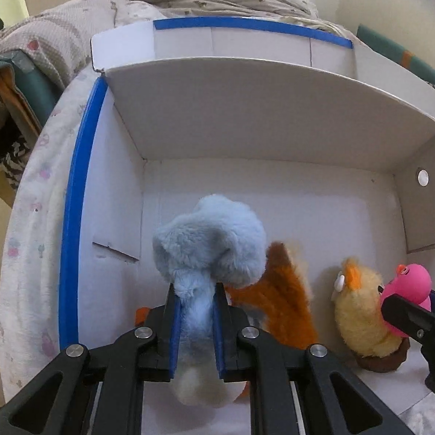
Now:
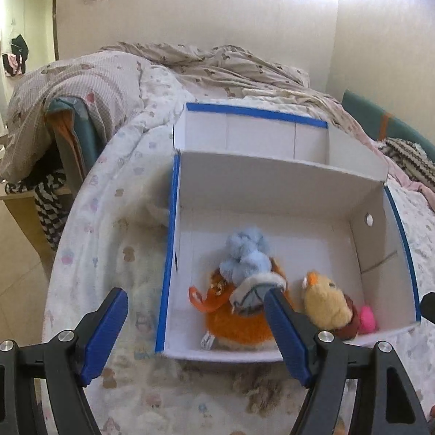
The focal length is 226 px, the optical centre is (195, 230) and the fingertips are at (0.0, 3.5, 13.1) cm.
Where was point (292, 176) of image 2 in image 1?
[309, 94]
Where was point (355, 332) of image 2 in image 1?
[401, 364]
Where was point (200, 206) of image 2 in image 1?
[176, 153]
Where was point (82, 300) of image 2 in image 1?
[24, 310]
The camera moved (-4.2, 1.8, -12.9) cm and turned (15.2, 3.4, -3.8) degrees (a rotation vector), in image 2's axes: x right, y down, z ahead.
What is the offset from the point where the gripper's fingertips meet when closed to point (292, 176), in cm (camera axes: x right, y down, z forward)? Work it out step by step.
In image 1: (309, 94)
Lens distortion: too large to triangulate
Estimated depth ≈ 28.5 cm
Right of the camera ≈ 13.2 cm
Down from the camera ≈ -7.4 cm
From the fingertips = (right, down, depth) - fingertips = (13.2, -7.4, 28.5) - (0.0, 3.5, 13.1) = (13.2, -10.9, 15.4) cm
Would closing now pinch that exact spot? no
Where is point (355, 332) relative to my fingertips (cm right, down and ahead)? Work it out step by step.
In image 1: (401, 364)
Lens distortion: too large to triangulate
Estimated depth ≈ 20.8 cm
Right of the camera ≈ 19.9 cm
Down from the camera ≈ 12.7 cm
From the fingertips = (right, down, depth) - fingertips = (19.9, 12.7, 20.8) - (0.0, 3.5, 13.1) = (19.9, 9.2, 7.7) cm
Would closing now pinch that exact spot? no
